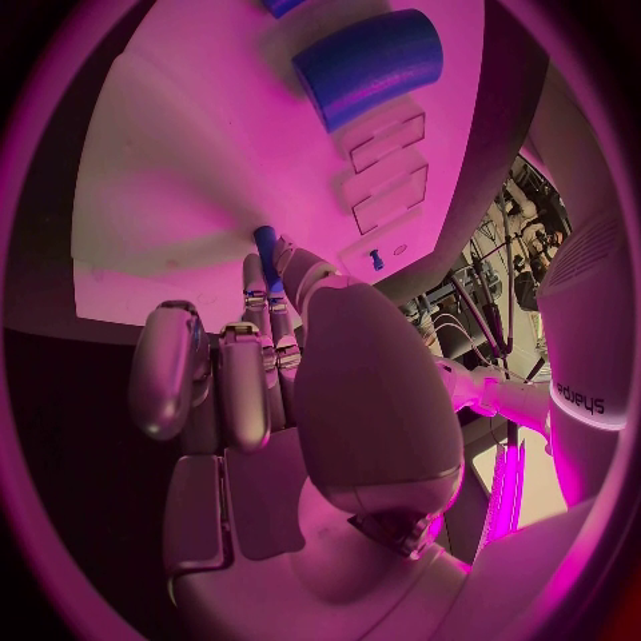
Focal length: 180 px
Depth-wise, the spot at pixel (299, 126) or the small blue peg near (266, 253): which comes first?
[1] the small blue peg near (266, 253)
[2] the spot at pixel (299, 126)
2
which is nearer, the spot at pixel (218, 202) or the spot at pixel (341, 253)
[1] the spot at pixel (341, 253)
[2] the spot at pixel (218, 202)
2
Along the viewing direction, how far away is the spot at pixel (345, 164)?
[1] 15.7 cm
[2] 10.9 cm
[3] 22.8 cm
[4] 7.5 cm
2
